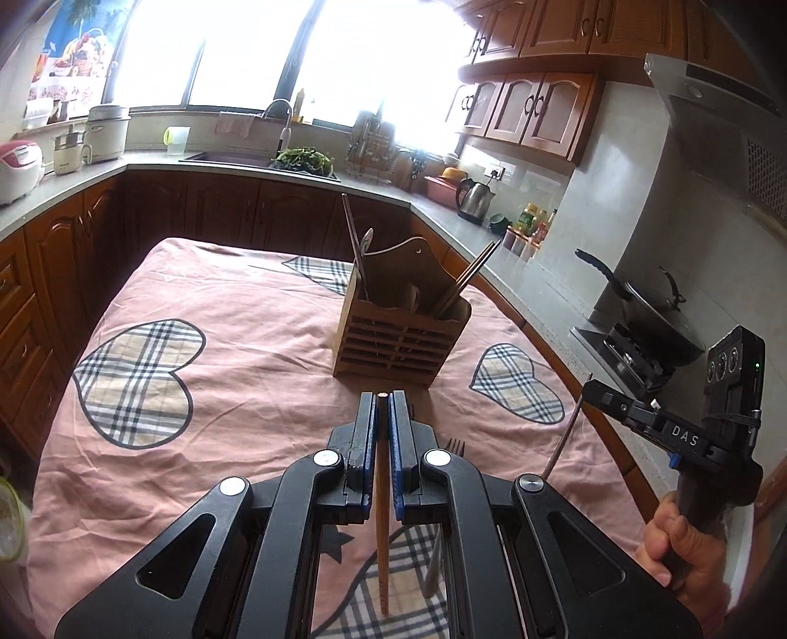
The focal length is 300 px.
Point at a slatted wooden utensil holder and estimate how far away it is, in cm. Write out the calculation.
Pixel: (383, 340)
Endpoints: (396, 380), (413, 237)
Size in the image = √((413 - 396)² + (380 - 237)²) = 144 px
True size ≈ 18.7 cm
Distance from the camera = focal length × true size / size in the image = 300 × 18.7 / 144 = 39.0 cm
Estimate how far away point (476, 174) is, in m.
1.776
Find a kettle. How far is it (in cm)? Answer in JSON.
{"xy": [473, 196], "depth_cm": 146.2}
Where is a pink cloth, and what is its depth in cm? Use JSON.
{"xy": [269, 402], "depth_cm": 31.2}
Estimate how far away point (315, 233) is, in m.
1.378
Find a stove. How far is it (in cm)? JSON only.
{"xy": [629, 358], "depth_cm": 60.7}
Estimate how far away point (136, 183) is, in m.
0.948
